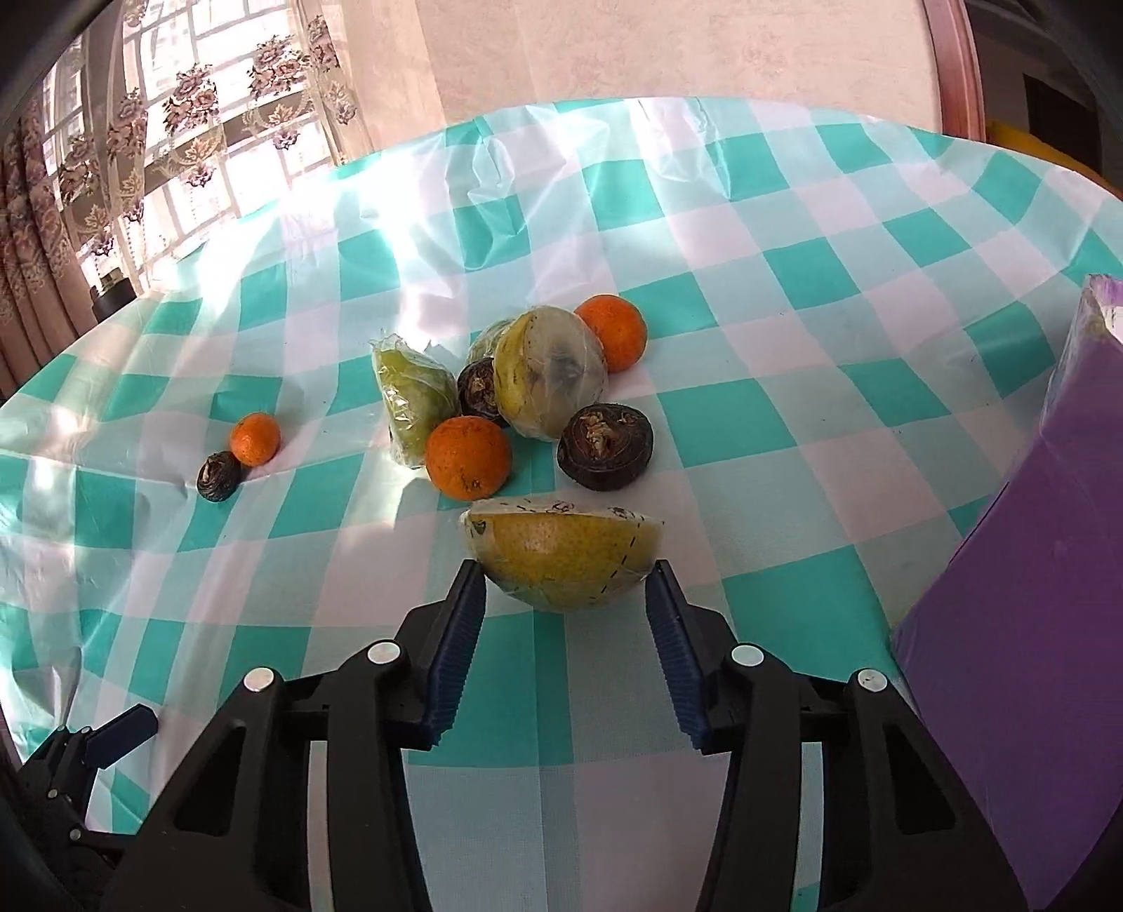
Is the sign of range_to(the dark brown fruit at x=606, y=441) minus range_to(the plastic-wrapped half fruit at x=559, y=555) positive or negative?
Positive.
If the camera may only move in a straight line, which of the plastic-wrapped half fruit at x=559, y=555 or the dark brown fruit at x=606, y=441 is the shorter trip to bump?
The plastic-wrapped half fruit.
